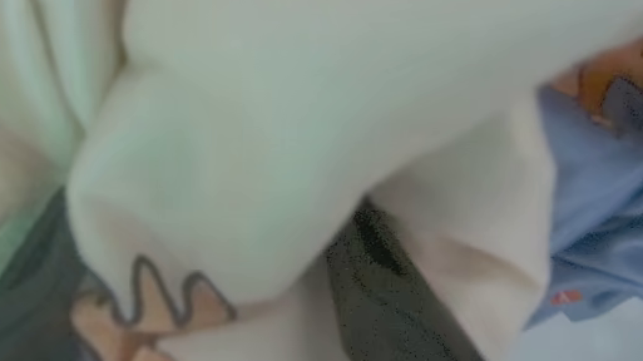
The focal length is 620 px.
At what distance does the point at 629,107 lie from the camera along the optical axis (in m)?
0.106

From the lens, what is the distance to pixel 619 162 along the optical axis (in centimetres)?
10.3

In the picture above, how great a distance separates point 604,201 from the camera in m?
0.106

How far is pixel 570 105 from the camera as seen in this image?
106 millimetres
